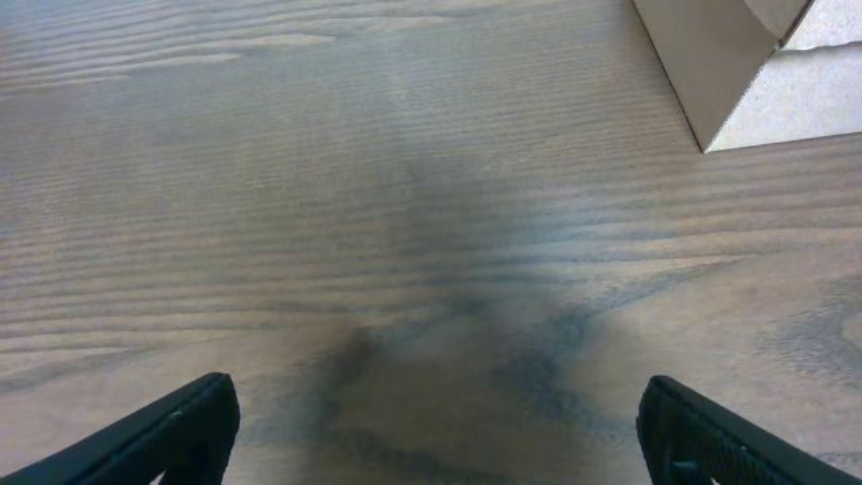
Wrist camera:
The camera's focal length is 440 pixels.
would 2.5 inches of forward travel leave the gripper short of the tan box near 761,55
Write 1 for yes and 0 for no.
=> 1
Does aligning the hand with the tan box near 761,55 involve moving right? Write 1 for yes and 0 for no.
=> 1
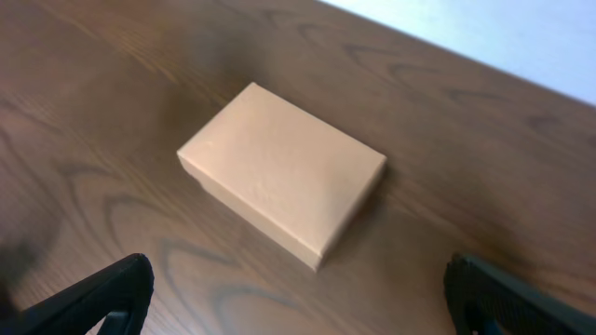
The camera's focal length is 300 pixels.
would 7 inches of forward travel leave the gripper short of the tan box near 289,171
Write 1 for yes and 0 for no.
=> 1
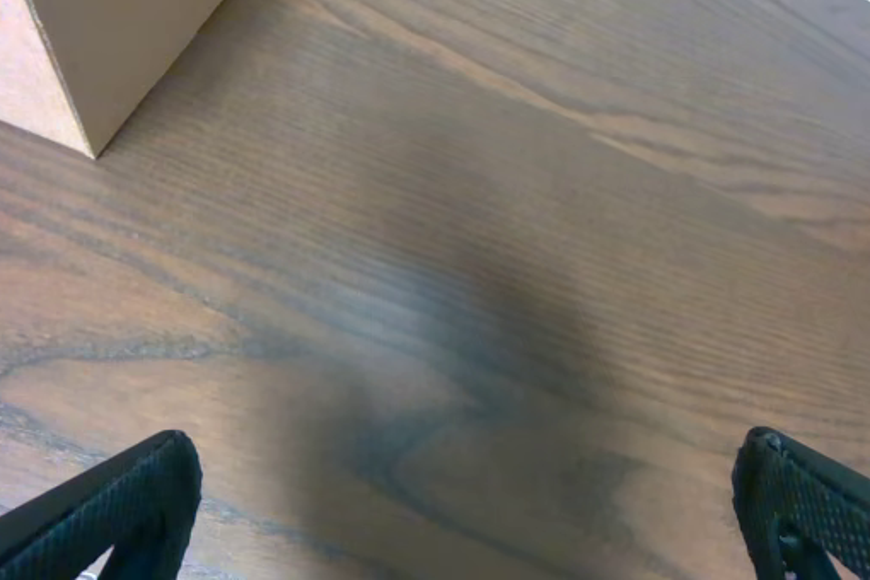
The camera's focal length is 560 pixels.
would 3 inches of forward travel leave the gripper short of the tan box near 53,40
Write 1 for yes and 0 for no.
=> 1
